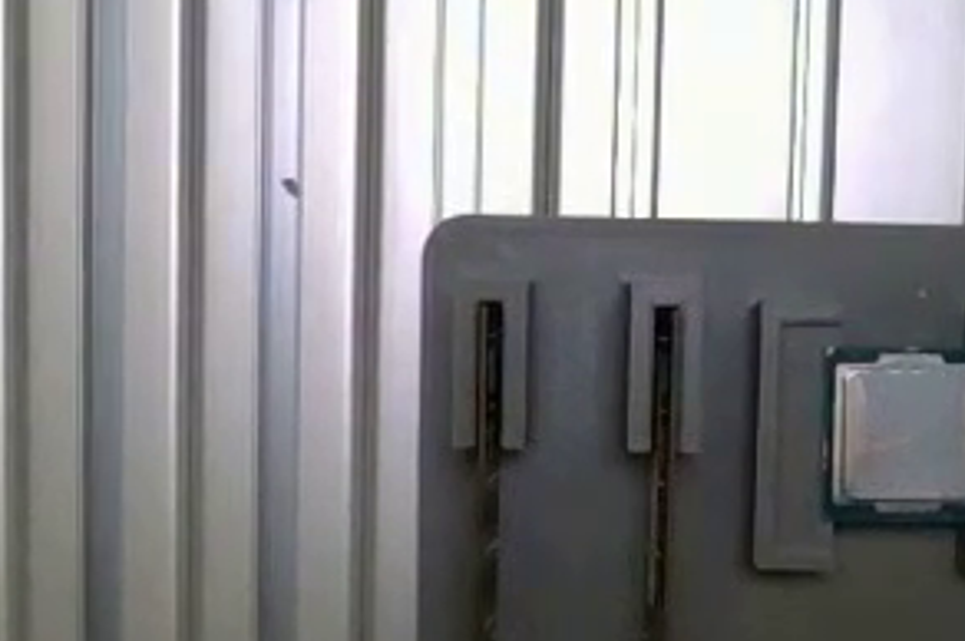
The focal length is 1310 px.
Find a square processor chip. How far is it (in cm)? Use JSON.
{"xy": [910, 447], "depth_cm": 27.5}
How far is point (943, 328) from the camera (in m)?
0.281
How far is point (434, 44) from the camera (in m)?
0.287
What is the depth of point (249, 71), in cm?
28.8
